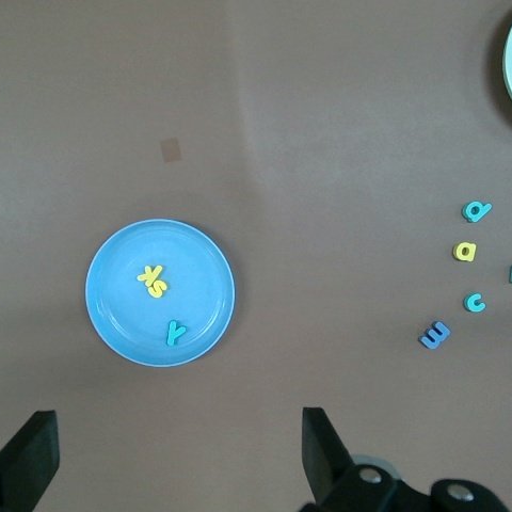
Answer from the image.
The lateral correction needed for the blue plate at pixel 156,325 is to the left.
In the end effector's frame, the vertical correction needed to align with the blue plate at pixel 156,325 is 6.2 cm down.
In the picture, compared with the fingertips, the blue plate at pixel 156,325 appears higher.
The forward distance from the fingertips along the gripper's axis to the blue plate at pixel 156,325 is 39.9 cm.
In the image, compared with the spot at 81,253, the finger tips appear lower.
